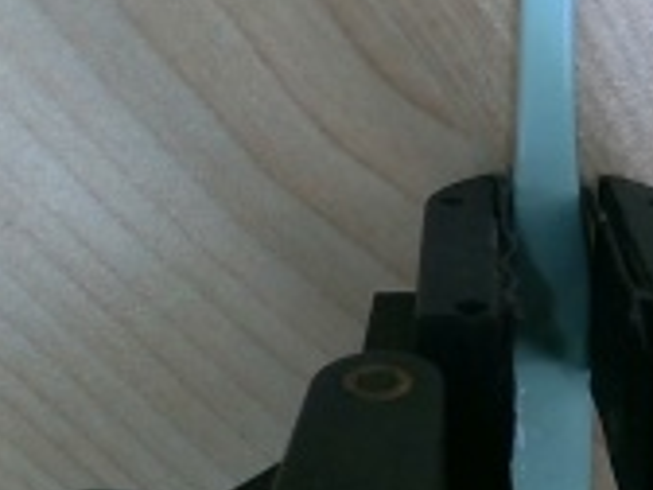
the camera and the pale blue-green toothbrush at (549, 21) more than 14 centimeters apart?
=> no
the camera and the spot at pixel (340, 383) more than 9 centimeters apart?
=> no
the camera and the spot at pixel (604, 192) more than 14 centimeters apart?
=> no
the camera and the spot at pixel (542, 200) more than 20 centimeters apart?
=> no
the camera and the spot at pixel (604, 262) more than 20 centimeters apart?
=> no
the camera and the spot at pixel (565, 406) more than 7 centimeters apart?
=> yes
